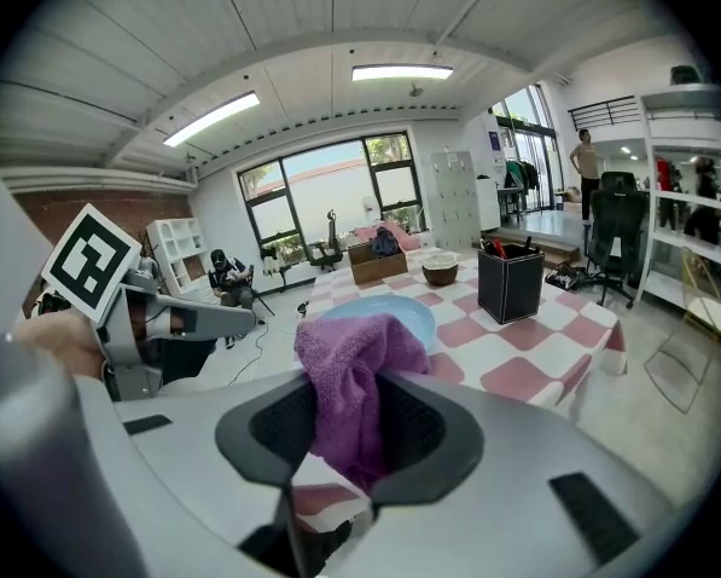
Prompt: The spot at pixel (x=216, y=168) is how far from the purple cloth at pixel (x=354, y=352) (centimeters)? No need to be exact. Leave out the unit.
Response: 421

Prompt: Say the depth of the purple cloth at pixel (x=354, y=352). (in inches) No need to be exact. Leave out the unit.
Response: 4

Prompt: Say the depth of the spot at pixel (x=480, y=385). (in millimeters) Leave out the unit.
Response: 197

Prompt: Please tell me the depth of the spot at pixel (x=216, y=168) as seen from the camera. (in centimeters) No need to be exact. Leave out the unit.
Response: 243

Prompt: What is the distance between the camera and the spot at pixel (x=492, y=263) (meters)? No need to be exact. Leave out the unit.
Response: 0.27

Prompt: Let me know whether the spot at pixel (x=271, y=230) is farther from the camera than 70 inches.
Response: Yes.

